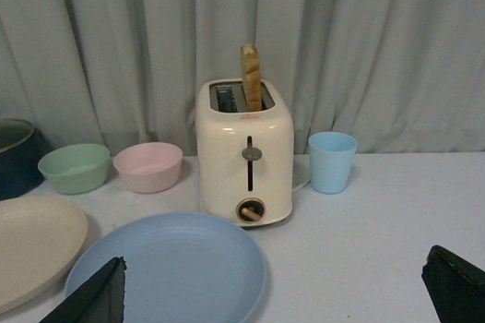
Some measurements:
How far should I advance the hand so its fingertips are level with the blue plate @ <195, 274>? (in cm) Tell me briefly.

24.9 cm or so.

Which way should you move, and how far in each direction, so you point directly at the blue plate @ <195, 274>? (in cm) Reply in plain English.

5.0 cm left and 25.4 cm down in the end effector's frame.

